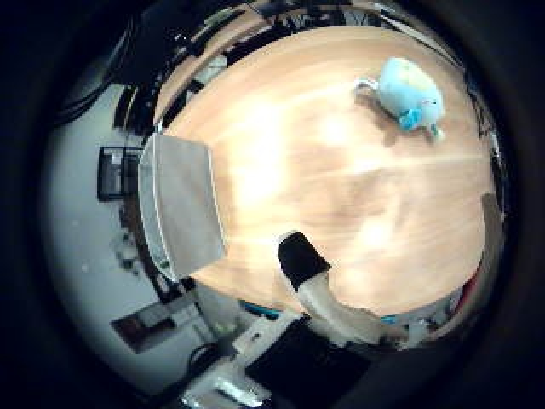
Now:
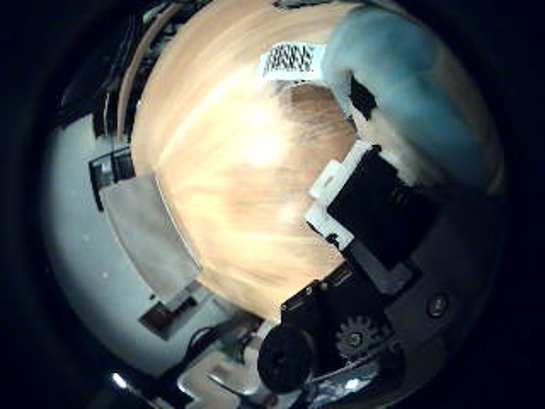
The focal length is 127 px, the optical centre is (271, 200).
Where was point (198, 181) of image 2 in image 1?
[281, 140]
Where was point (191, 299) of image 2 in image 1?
[170, 320]
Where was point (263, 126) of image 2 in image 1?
[340, 111]
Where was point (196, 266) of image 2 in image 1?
[223, 247]
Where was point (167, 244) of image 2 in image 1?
[203, 211]
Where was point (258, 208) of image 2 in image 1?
[334, 151]
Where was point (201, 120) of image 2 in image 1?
[297, 104]
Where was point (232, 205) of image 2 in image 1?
[312, 152]
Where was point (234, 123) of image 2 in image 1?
[323, 108]
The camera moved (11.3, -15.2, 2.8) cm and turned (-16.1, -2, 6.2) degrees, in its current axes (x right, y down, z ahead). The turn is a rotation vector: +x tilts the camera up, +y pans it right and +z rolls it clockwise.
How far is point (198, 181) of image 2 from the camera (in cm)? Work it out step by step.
Same point in image 1: (281, 140)
Lens distortion: too large to triangulate
Depth by eye ≈ 16.3 cm
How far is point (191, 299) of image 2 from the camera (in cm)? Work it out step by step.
Same point in image 1: (170, 320)
Lens distortion: too large to triangulate
Depth by eye ≈ 225.4 cm
